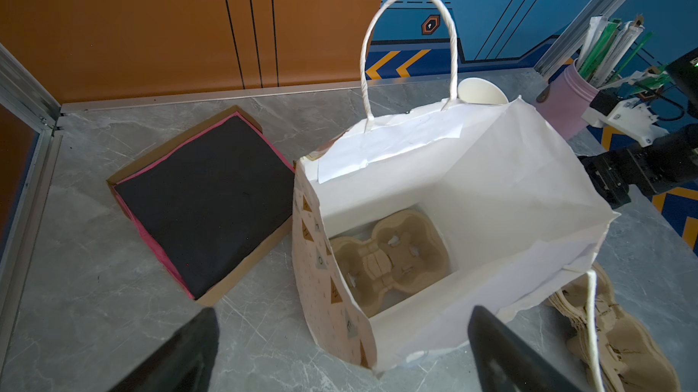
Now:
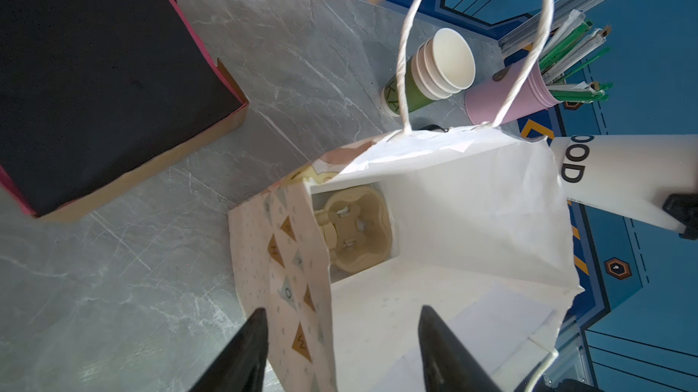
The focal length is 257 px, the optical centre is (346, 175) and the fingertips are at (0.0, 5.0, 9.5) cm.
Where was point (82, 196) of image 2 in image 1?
[219, 281]
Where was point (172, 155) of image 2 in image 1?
[272, 239]
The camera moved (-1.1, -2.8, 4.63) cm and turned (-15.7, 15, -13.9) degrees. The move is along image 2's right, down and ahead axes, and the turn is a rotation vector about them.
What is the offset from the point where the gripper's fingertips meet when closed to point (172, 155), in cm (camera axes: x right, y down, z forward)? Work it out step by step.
Match in image 1: (272, 239)
Lens distortion: small
Corrected for the turn = (272, 239) rotated by (15.7, -15, 13.9) degrees = (188, 141)
Parallax in x = 188 - 172 = 16 px
Pixels from centre = 188 - 346 = -158 px
Depth = (focal length · move right - pixels from centre · move ahead) / parallax = (257 · (-1.1) - (-158) · 4.63) / 16 = (-282.7 - (-731.54)) / 16 = 448.84 / 16 = 28.1 cm
Right of the camera = (x - centre x) · depth / focal length = (172 - 346) · 28.1 / 257 = -19.0 cm
Down from the camera = (y - centre y) · depth / focal length = (155 - 175) · 28.1 / 257 = -2.2 cm
Offset = (right, down, depth) - fingertips = (-19.0, -2.2, 28.1) - (0.0, 5.0, 9.5) = (-19.0, -7.2, 18.6) cm
Is that point where the fingertips would close? no
